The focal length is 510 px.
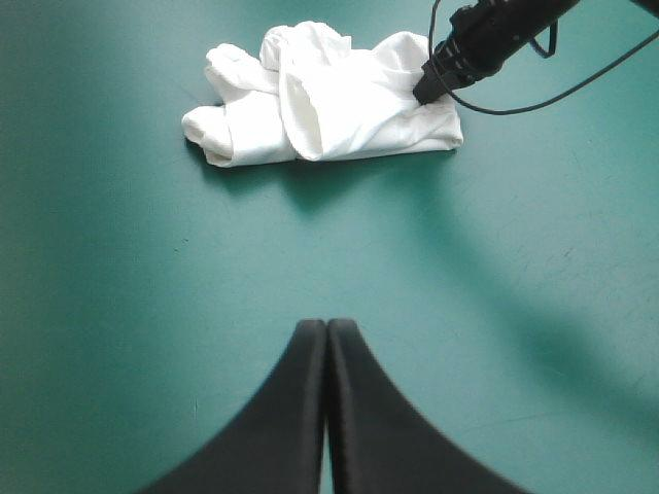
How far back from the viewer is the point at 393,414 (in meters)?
0.078

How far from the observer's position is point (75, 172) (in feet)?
1.583

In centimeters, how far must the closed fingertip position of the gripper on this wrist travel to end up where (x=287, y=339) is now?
31.5

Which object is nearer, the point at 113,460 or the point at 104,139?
the point at 113,460

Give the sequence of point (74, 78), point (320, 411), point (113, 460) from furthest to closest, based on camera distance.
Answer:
point (74, 78) > point (113, 460) > point (320, 411)

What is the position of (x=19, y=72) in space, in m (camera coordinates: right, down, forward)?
(-0.321, -0.157, 0.539)

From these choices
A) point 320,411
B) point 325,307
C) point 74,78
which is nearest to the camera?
point 320,411

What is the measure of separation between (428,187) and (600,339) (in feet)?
0.697

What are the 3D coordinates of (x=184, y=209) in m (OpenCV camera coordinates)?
(-0.132, -0.012, 0.478)

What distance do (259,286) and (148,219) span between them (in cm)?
12.1

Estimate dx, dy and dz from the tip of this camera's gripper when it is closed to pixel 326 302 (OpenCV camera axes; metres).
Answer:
(0.000, 0.039, 0.328)

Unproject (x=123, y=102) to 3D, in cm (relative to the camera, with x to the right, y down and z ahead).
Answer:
(-21.2, -12.5, 53.7)

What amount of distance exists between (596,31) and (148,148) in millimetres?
637

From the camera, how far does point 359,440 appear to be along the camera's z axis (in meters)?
0.070

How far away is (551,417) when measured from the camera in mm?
425

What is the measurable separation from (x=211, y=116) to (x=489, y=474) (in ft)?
1.538

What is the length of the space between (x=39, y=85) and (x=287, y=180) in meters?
0.277

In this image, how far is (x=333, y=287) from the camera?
45.6cm

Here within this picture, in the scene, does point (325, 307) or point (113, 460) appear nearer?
point (113, 460)

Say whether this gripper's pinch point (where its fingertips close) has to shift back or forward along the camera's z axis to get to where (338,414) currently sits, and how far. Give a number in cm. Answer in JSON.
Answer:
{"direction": "back", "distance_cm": 3.3}

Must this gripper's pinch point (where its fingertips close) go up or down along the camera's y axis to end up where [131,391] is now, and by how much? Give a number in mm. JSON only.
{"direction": "down", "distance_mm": 97}

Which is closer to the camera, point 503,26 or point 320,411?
point 320,411

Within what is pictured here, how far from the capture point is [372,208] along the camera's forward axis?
0.510 metres

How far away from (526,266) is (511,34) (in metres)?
0.217

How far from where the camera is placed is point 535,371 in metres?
0.444

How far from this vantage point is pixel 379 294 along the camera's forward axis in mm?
460

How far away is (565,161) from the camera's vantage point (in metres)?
0.586
